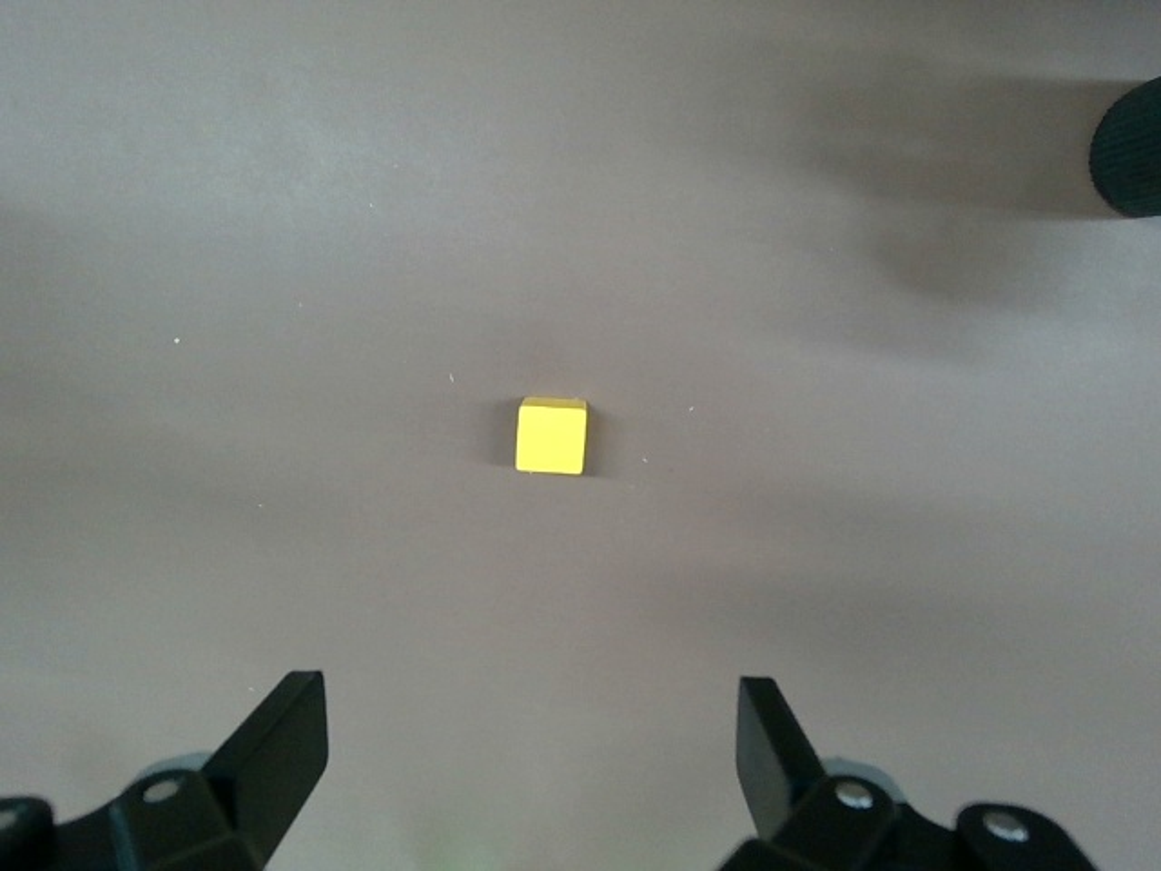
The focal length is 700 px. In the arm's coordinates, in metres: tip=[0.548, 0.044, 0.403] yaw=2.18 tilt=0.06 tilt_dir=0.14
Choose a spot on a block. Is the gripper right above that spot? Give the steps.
Block: at (550, 438)
Going straight down, the gripper lands at: (577, 439)
Offset right in the picture ≈ -0.020 m
Offset up in the picture ≈ 0.002 m
Picture right, in the arm's axes = (cos(yaw), sin(yaw)) = (cos(2.18), sin(2.18)) = (-0.572, 0.820)
Picture up, in the arm's axes = (-sin(yaw), cos(yaw)) = (-0.820, -0.572)
Move = offset right × picture right + offset up × picture up = -0.020 × (-0.572, 0.820) + 0.002 × (-0.820, -0.572) = (0.010, -0.018) m
New position = tip + move = (0.548, 0.044) + (0.010, -0.018) = (0.558, 0.026) m
Length of the move = √(0.010² + (-0.018)²) = 0.021 m
Lined up (within 0.02 m)? 0.021 ≥ 0.02, so no
